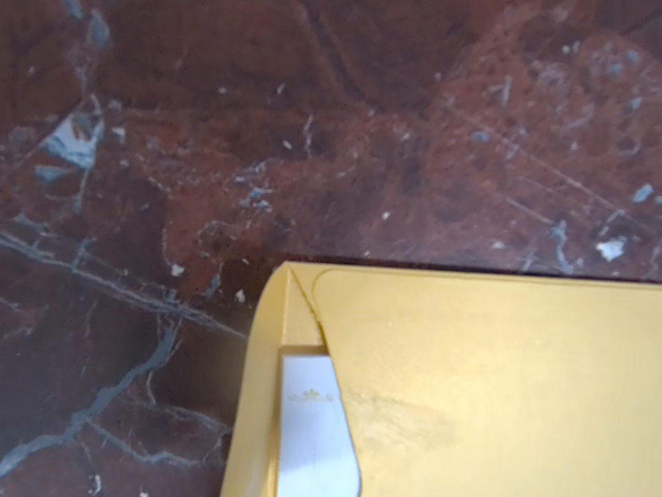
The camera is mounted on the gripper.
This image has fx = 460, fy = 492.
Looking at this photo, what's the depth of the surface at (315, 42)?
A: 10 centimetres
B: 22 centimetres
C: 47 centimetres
A

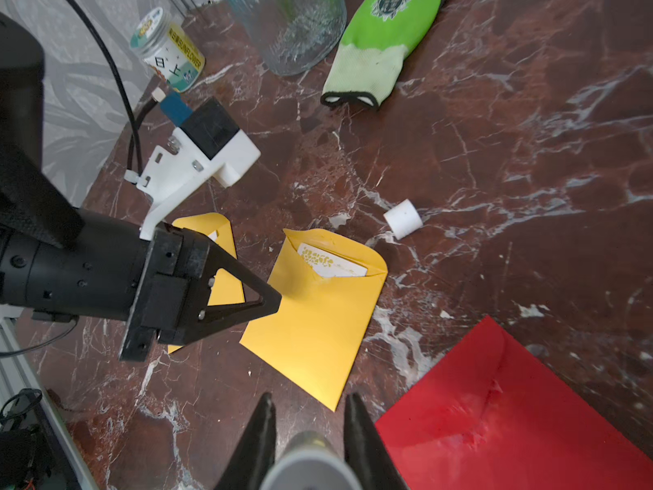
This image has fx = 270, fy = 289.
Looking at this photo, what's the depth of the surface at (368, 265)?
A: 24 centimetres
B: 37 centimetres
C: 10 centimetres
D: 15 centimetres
A

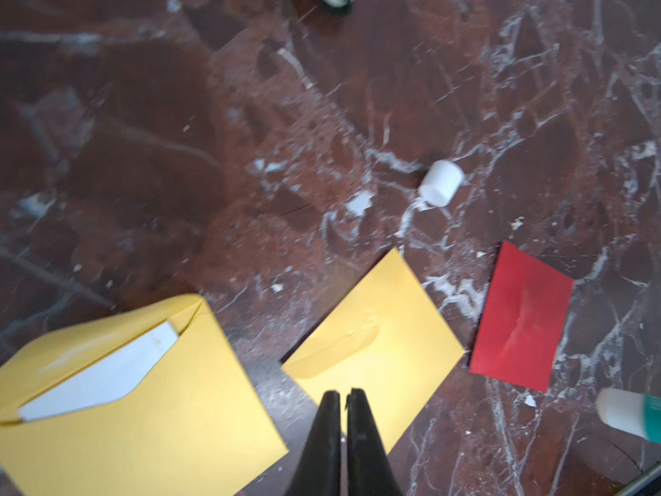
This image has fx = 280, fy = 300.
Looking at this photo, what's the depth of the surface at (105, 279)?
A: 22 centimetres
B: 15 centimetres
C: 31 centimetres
B

